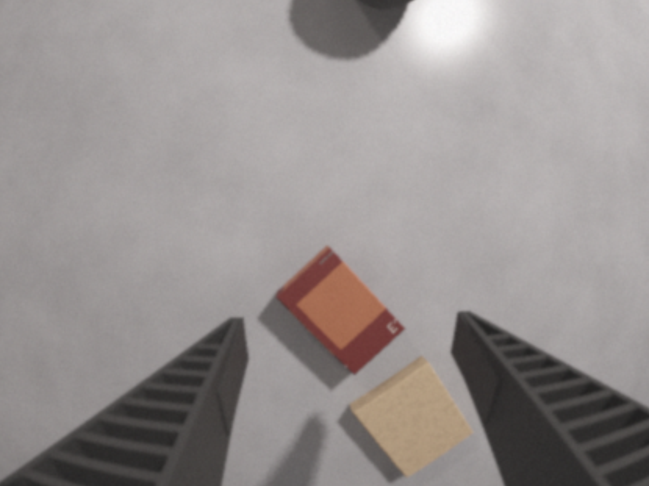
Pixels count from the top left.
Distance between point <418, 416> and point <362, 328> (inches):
2.5
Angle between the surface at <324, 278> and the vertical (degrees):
90
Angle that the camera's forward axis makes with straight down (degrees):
7
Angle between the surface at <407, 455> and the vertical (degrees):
90
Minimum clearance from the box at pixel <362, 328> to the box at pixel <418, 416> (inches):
0.8
